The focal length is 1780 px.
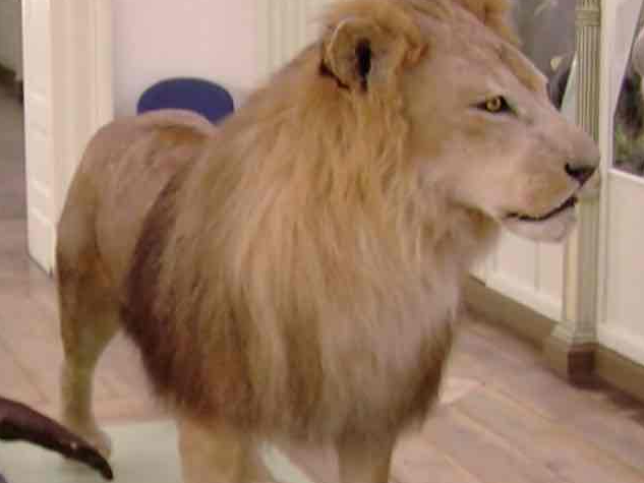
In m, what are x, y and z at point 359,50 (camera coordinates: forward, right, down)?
(2.72, 0.06, -0.29)

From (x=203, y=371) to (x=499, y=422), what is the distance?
2.34 m

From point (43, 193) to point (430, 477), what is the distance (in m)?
2.96

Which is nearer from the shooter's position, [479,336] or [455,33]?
[455,33]

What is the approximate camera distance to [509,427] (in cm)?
511

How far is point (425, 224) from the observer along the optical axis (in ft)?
9.13

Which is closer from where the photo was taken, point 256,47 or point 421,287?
point 421,287

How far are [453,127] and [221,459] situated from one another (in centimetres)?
71

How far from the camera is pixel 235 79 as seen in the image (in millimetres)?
6965

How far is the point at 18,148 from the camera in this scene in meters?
10.3

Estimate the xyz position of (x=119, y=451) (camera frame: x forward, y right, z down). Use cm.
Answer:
(435, -49, 51)

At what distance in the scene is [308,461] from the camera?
4.71 m

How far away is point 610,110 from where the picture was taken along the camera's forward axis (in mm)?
5458

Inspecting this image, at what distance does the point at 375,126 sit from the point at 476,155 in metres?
0.16

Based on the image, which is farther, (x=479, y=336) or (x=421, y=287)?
(x=479, y=336)

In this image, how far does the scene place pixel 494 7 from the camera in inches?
116

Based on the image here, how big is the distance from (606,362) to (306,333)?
2.85 metres

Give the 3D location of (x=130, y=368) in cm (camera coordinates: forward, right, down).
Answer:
(571, -61, 40)

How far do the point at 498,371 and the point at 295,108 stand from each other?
3.00m

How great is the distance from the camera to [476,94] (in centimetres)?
274

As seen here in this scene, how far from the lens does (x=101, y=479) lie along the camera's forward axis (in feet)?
13.6
